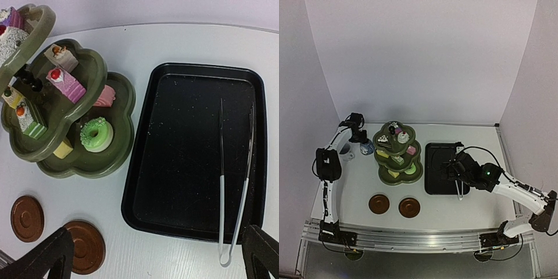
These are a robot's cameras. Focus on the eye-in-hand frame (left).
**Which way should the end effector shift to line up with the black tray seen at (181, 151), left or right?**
right

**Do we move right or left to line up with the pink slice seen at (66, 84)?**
left

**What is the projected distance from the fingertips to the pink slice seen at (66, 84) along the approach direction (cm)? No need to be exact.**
~20 cm

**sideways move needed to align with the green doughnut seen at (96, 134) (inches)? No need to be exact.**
left by 5 in

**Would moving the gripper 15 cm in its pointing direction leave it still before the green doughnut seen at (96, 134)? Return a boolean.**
true

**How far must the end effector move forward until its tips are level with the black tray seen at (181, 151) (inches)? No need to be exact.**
~10 in

